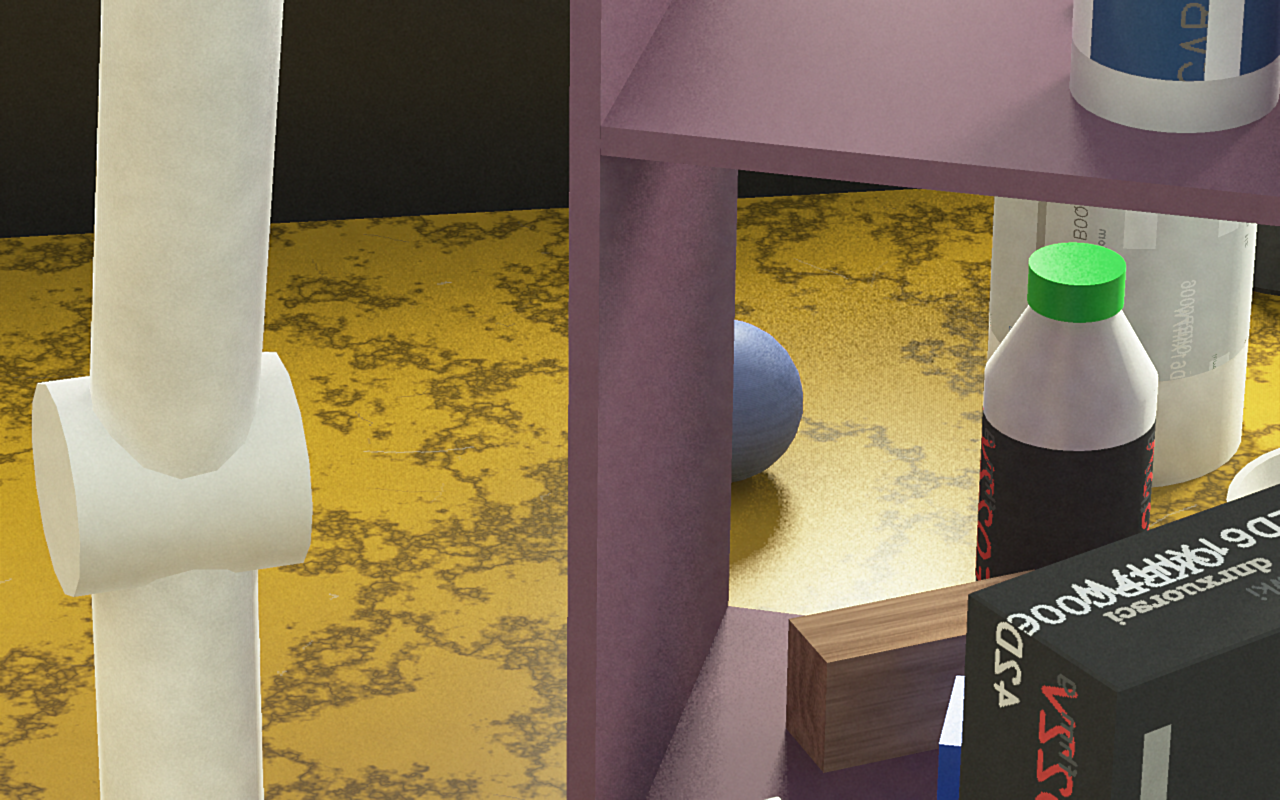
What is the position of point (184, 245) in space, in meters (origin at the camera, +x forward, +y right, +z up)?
(1.296, -0.113, 0.038)

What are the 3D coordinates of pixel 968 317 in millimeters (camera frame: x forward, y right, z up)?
(1860, 117, 29)

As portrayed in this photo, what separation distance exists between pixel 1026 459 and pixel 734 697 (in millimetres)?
117

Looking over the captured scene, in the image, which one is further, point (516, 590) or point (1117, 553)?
point (516, 590)

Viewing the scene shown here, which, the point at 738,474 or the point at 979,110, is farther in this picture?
the point at 738,474

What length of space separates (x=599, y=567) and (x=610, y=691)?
0.051 meters

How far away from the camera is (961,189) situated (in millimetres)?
1365

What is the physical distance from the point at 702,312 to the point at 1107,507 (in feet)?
0.509

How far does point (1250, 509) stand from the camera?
1.317 metres

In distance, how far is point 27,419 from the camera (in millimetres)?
1783

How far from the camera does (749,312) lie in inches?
73.28

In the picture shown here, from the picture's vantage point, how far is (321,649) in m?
1.646

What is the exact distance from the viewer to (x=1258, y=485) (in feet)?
5.590

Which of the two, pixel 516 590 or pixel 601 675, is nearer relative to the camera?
pixel 601 675

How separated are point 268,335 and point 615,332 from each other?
0.430m

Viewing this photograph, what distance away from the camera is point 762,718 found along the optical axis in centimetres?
159.5

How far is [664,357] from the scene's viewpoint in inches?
59.22

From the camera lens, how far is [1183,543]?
1.301 metres

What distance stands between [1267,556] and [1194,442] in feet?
1.486

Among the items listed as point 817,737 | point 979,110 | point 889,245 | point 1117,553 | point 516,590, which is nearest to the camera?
point 1117,553

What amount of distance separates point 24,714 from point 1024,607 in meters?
0.444

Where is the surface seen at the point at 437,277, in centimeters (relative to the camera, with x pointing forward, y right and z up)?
(188.4, -7.3, 4.4)

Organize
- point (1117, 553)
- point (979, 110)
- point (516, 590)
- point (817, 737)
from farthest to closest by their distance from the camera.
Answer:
point (516, 590) → point (817, 737) → point (979, 110) → point (1117, 553)
